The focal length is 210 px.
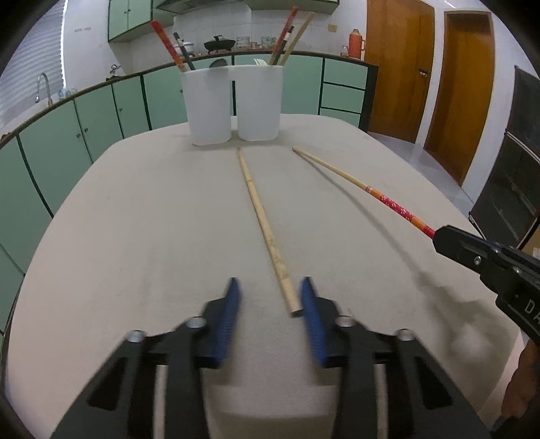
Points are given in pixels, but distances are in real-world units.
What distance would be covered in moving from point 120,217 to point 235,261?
138 mm

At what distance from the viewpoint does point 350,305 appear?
11.9cm

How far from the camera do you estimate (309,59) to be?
1.192 metres

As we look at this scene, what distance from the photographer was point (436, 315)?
0.106 metres

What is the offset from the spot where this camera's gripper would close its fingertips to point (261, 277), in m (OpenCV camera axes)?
(-0.006, -0.004, 0.003)

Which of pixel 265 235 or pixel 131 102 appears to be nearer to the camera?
pixel 265 235

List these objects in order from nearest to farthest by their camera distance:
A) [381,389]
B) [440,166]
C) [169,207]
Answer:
[381,389]
[169,207]
[440,166]

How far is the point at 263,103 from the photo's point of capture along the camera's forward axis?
0.841 feet

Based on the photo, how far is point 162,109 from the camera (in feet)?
5.099

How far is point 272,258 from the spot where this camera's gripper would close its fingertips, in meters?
0.020

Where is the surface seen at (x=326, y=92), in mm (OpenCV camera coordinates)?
(466, -1125, 1381)

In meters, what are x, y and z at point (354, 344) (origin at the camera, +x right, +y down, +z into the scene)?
(0.032, 0.043, 0.064)

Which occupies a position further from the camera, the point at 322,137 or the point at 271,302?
the point at 322,137

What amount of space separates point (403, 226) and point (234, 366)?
0.608 feet

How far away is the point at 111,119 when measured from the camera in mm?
1111

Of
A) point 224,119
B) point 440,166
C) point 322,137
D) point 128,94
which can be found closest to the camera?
point 224,119

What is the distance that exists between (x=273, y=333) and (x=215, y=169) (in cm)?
19.4

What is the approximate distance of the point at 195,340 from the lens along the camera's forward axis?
0.227 ft

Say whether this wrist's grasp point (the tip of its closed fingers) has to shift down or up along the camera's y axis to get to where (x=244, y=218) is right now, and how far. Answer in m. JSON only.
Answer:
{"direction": "up", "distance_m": 0.045}

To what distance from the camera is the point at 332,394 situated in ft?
0.262

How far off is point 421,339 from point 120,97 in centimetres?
208.6

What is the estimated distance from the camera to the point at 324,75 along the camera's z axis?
1277 millimetres

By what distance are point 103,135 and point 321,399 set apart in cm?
181.9

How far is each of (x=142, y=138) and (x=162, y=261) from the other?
1.143ft

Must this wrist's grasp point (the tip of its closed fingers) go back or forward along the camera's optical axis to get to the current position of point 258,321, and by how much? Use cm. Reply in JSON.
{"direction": "back", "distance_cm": 1.9}

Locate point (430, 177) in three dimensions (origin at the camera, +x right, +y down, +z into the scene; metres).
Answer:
(1.395, -0.460, 1.360)

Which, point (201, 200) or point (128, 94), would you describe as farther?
point (128, 94)
